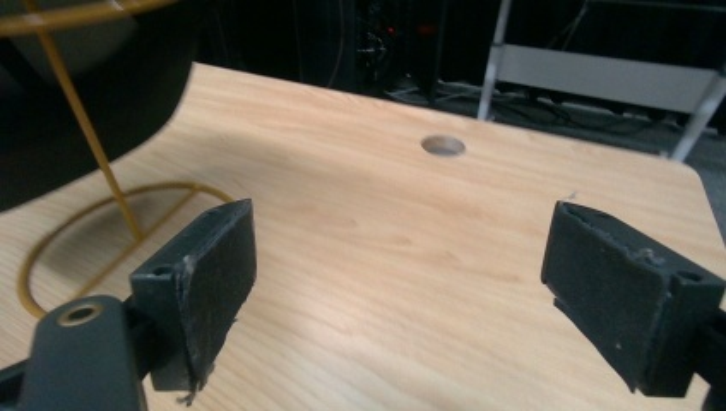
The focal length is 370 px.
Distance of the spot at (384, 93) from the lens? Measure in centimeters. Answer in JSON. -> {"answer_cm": 195.4}
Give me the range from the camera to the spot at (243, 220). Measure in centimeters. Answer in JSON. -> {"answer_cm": 9.1}
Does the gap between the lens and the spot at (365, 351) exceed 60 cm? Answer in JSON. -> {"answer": false}
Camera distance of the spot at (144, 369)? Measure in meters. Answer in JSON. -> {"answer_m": 0.064}
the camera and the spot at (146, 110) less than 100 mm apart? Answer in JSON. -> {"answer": false}
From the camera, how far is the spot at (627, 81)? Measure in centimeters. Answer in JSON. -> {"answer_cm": 138.6}
